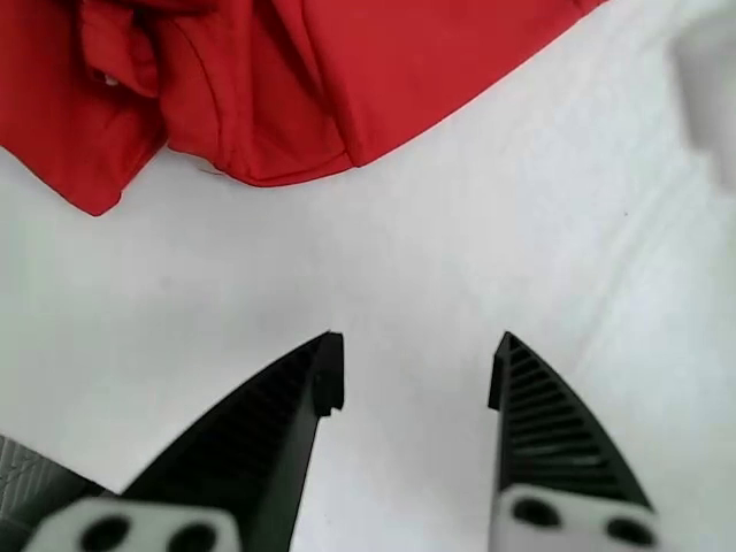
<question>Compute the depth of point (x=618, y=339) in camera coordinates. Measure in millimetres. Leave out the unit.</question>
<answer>190</answer>
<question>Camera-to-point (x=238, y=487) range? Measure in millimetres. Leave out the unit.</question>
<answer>83</answer>
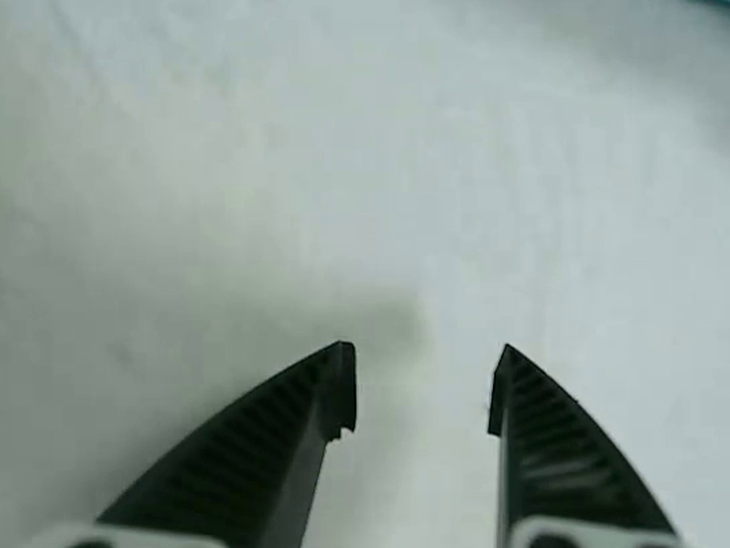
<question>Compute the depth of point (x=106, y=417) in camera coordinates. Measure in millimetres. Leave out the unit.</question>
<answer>131</answer>
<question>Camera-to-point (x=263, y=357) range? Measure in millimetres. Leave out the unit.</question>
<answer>139</answer>
